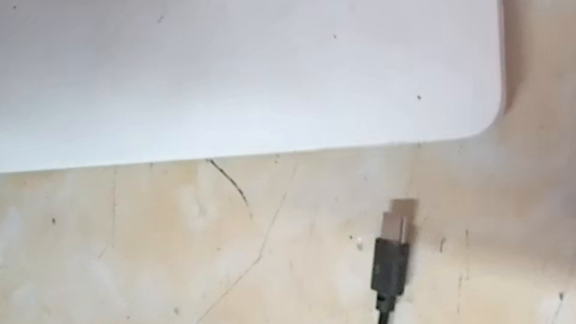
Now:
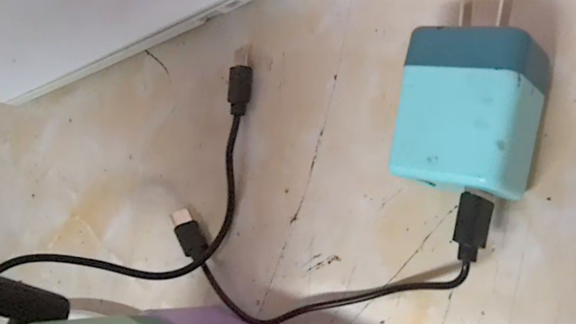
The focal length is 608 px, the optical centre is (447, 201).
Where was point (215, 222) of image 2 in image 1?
out of view
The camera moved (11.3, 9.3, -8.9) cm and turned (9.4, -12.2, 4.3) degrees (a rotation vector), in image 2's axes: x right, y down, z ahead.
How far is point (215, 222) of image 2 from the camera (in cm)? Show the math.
In image 1: out of view, so can't triangulate
Depth: about 26.2 cm
